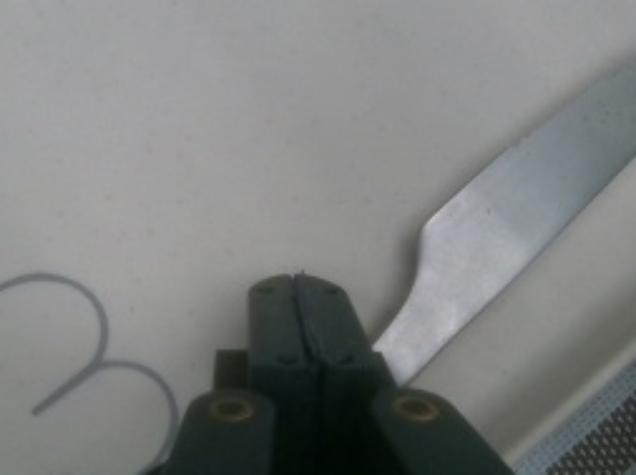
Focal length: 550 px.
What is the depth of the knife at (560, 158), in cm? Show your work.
Real size ≈ 1.9 cm
Opposite edges: (534, 132), (596, 194)
Apparent size = √((596 - 534)² + (194 - 132)²) = 88 px
Depth = focal length · real size / apparent size = 550 · 1.9 / 88 = 11.9 cm
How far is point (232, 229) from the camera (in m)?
0.12
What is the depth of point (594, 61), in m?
0.12
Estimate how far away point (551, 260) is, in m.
0.12
